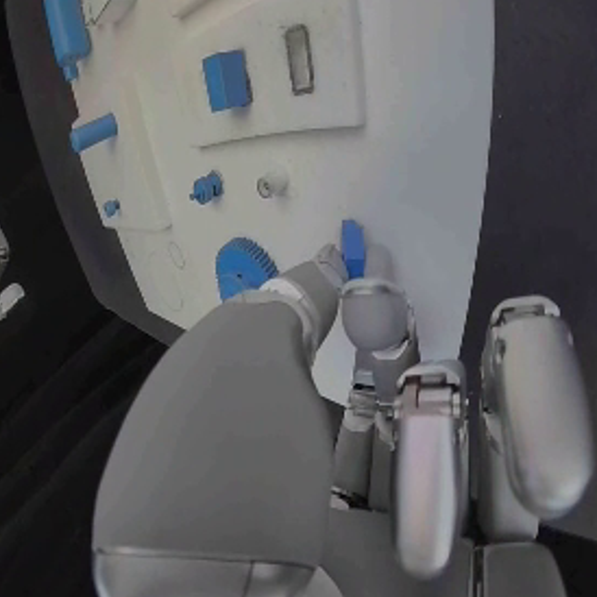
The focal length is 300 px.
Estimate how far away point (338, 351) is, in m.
0.217
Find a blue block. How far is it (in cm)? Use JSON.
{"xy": [225, 72], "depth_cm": 11.2}
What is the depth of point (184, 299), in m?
0.297
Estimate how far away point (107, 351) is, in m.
0.988
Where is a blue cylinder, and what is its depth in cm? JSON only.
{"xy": [103, 127], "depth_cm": 17.3}
